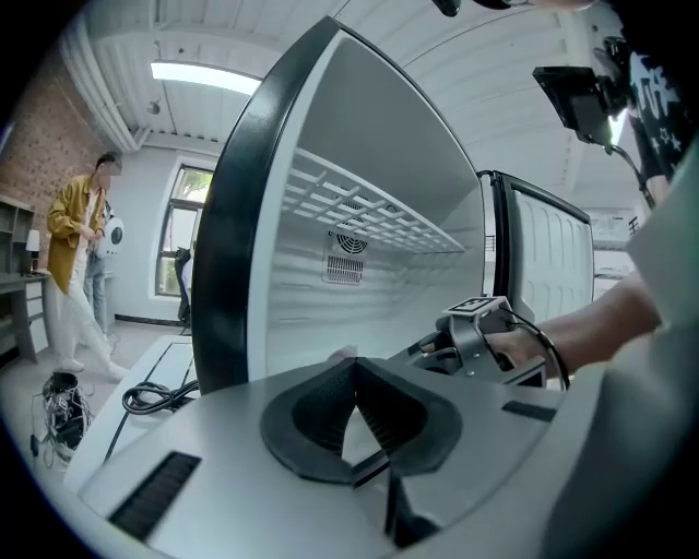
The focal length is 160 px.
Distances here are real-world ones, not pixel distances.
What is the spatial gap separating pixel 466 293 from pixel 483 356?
254mm

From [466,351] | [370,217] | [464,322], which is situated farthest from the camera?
[370,217]

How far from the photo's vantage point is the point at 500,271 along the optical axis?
0.939 ft

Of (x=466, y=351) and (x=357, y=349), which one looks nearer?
(x=466, y=351)

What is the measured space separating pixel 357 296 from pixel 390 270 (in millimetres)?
134

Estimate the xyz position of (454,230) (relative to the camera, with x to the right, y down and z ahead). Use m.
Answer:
(0.264, -0.124, 0.369)

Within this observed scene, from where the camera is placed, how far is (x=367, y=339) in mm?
439

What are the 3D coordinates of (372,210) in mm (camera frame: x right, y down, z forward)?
(30, -94, 211)

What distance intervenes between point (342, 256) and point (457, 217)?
1.014ft

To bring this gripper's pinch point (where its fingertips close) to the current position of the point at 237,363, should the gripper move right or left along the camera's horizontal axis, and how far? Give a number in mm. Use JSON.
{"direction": "left", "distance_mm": 53}

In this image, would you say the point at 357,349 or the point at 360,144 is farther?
the point at 357,349

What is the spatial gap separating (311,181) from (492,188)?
42.2 centimetres

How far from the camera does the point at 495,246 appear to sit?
29.6 cm

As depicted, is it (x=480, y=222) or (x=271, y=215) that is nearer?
(x=271, y=215)

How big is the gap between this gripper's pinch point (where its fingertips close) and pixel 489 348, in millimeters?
141

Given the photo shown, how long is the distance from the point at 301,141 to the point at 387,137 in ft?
0.48

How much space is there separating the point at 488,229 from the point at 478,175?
0.14 m

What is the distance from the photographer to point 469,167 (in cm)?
27.7

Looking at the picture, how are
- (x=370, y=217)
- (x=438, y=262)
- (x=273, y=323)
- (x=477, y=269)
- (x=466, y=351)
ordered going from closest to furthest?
(x=466, y=351), (x=370, y=217), (x=273, y=323), (x=477, y=269), (x=438, y=262)

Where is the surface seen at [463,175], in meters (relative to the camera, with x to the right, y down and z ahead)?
(0.262, -0.243, 0.302)

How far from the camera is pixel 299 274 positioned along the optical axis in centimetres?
30.8

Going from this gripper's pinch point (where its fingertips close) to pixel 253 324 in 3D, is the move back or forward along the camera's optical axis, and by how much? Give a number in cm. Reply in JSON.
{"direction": "back", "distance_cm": 5.2}

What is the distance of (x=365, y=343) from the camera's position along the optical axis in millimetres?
435

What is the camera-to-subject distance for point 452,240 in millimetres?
295

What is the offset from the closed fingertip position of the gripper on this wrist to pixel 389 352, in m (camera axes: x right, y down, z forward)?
(0.113, 0.174, 0.375)

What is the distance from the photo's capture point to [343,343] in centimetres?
39.2

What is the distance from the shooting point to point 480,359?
0.438ft
